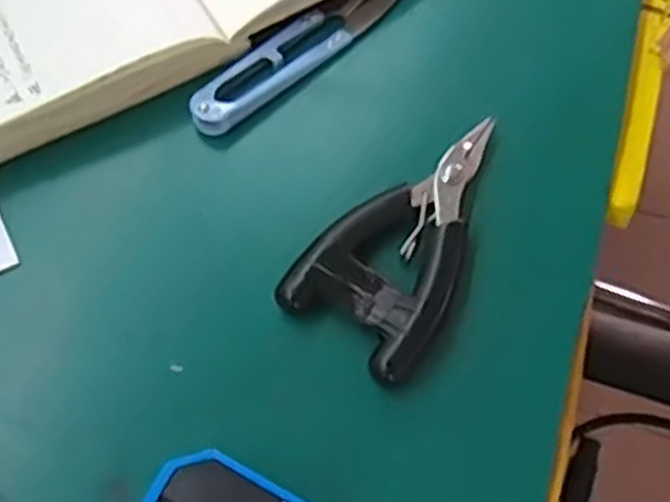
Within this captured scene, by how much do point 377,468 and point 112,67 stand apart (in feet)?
0.555

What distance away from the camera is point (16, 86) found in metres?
0.284

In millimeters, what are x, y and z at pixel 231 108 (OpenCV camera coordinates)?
(-39, -54, 302)

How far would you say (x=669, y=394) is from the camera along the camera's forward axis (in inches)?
15.72

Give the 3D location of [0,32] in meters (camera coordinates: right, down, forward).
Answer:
(-0.127, -0.083, 0.295)

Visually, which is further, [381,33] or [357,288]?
[381,33]

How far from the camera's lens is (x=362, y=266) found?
0.269 meters

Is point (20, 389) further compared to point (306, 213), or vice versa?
point (306, 213)

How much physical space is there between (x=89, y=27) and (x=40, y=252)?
3.51 inches

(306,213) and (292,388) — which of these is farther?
(306,213)

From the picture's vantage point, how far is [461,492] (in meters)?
0.251

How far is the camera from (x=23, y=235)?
0.281 meters

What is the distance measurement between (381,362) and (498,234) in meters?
0.064

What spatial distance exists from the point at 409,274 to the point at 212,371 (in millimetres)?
73

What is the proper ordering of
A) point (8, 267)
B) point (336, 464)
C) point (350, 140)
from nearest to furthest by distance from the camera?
point (336, 464) → point (8, 267) → point (350, 140)

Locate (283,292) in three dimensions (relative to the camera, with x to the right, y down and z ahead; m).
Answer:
(-0.017, 0.013, 0.265)

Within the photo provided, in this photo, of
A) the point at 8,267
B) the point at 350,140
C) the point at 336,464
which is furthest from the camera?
the point at 350,140

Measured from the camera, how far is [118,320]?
10.58 inches

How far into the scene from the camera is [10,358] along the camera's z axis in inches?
10.30

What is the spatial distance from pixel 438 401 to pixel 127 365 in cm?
10.0

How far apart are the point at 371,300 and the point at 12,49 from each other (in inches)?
6.39

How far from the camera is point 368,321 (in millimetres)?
263

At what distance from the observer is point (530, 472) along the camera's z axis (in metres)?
0.258
